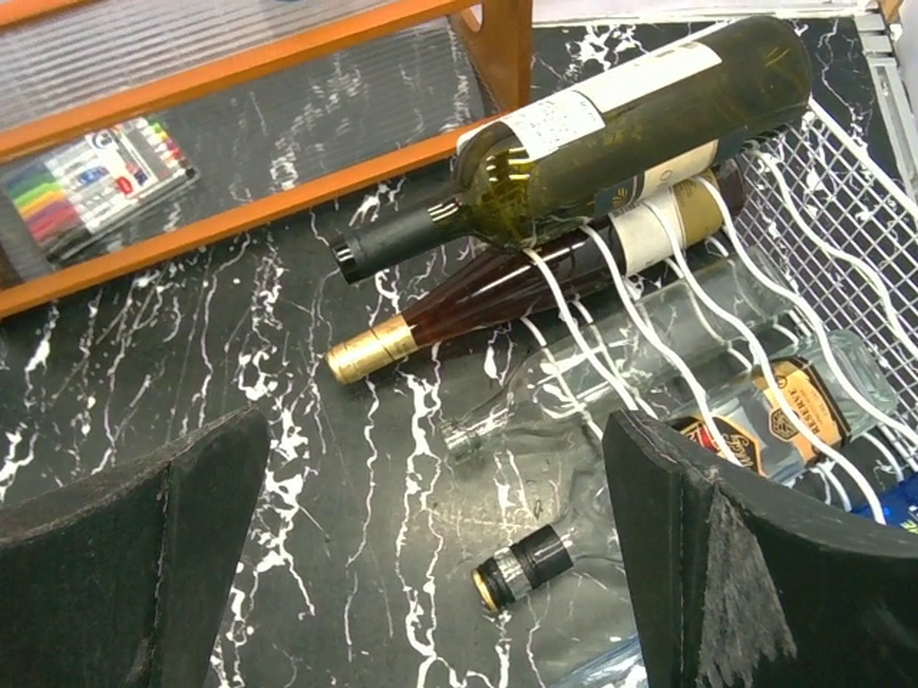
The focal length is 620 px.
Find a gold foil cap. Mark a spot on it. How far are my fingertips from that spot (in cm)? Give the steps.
Where the fingertips would meet: pixel (435, 424), depth ≈ 14.9 cm
Gold foil cap: pixel (363, 354), depth ≈ 43.8 cm
Ahead = object depth − fingertip depth = 43.8 − 14.9 = 28.9 cm
Right of the fingertips ≈ -6.6 cm
Down from the fingertips ≈ -1.5 cm
Distance = √(ahead² + right² + down²) = √(28.9² + (-6.6)² + (-1.5)²) = 29.7 cm
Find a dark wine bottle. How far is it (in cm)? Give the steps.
Pixel: (676, 108)
Edges: (339, 262), (806, 52)
Span in pixels = √((806 − 339)² + (262 − 52)²) = 512 px
Physical span ≈ 28.9 cm
Distance = focal length × physical span / span in pixels = 620 × 28.9 / 512 = 35.0 cm
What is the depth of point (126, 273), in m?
0.530
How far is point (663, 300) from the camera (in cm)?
42.1
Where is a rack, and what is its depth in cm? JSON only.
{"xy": [241, 39], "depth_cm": 42.2}
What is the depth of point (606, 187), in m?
0.343
